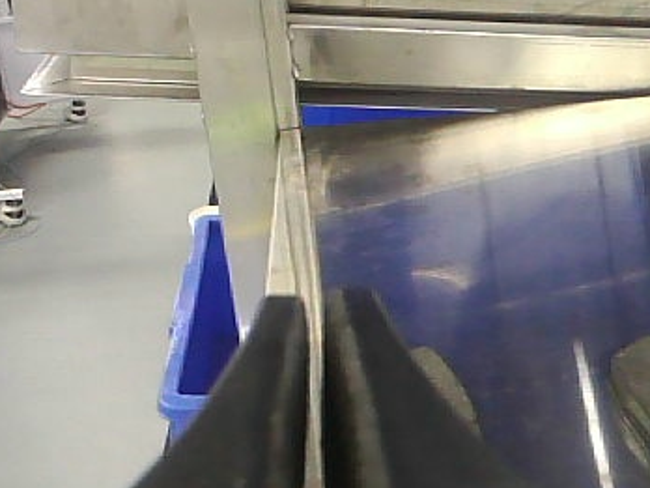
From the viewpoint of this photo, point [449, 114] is 63.5 cm away.
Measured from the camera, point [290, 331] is 10.5 cm away.
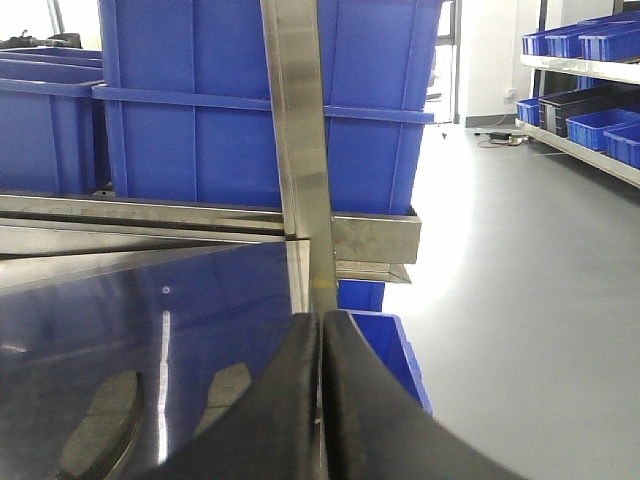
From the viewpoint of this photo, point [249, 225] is 70.2 cm away.
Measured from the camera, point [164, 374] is 40.3 cm away.
